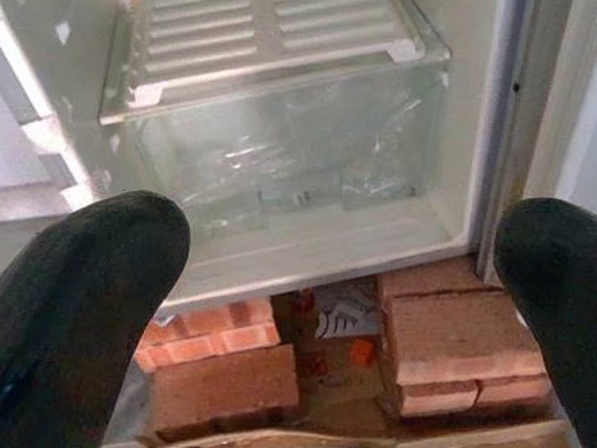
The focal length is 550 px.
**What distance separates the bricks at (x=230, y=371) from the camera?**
The depth is 79.0 centimetres.

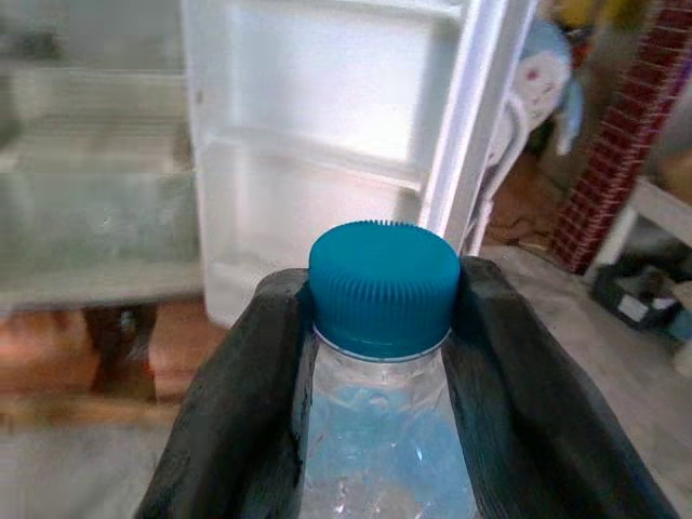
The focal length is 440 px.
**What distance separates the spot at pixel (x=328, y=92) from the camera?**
The depth is 57.6 centimetres.

